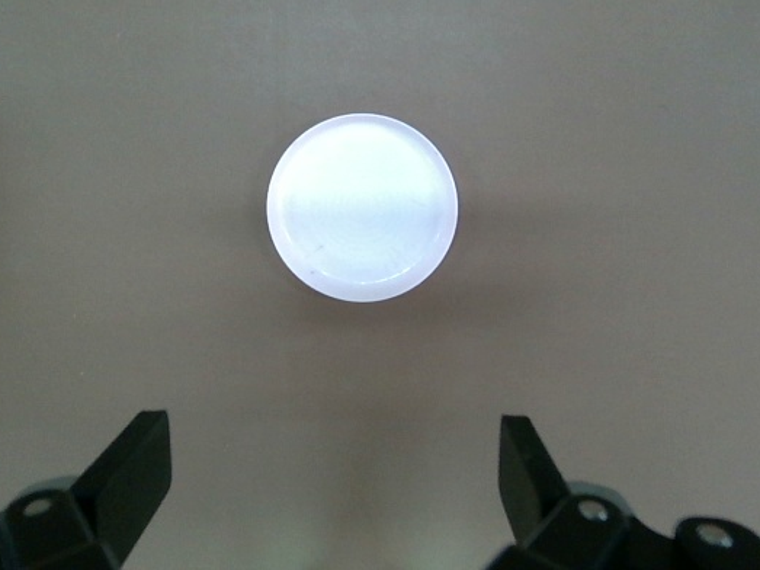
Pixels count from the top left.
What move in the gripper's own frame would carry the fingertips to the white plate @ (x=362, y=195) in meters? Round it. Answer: 0.00 m to the right, 0.04 m up and 0.39 m forward.
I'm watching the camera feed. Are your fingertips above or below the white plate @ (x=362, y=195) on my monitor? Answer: Below.
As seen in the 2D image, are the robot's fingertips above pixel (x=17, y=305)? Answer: No.
